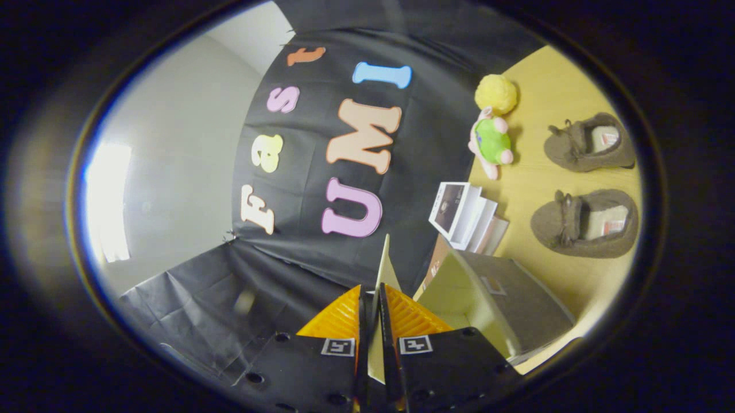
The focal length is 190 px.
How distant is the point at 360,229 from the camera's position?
0.95 meters

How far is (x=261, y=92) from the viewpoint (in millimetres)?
800

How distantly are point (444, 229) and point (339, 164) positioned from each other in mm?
609

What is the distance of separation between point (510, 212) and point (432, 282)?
0.28 metres

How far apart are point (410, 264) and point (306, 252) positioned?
0.59 meters

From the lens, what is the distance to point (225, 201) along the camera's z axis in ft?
3.44

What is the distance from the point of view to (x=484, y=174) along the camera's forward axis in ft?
1.83

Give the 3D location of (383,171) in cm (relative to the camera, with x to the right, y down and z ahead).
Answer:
(5.0, -22.6, 85.7)

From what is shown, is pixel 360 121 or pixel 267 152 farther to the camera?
pixel 267 152

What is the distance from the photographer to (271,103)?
823 millimetres

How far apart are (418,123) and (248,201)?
44.10 inches

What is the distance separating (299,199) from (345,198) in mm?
264

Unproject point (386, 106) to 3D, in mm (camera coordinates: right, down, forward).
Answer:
(64, -584, 758)

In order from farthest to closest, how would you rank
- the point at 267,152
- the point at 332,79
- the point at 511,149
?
the point at 267,152 > the point at 332,79 > the point at 511,149

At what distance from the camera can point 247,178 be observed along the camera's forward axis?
985 millimetres

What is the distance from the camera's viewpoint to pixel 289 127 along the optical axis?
86.0 centimetres

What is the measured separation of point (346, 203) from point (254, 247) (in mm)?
747

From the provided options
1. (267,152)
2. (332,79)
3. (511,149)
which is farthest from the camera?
(267,152)

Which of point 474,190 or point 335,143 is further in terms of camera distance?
point 335,143

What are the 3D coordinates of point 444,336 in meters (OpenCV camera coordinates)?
(0.031, 0.061, 0.060)

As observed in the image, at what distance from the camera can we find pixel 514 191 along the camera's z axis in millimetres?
374

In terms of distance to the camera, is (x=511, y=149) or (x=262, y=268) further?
(x=262, y=268)

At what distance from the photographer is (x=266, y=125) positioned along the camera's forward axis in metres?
0.87
